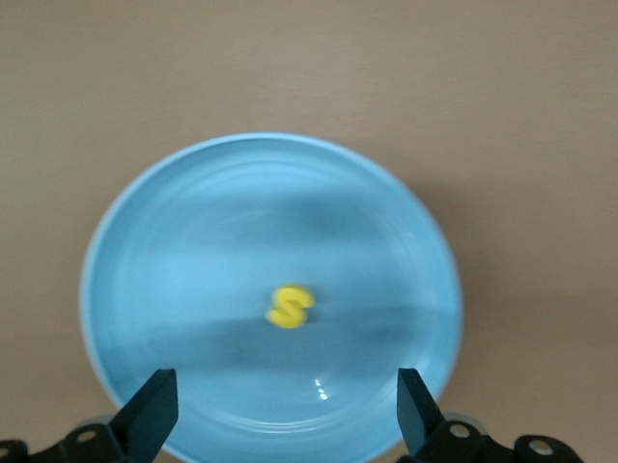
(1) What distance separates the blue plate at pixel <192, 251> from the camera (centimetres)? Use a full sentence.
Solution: Seen from the camera, the blue plate at pixel <192, 251> lies at a depth of 20.5 cm.
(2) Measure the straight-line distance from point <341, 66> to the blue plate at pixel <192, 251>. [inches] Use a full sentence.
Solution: The distance from point <341, 66> to the blue plate at pixel <192, 251> is 5.0 in.
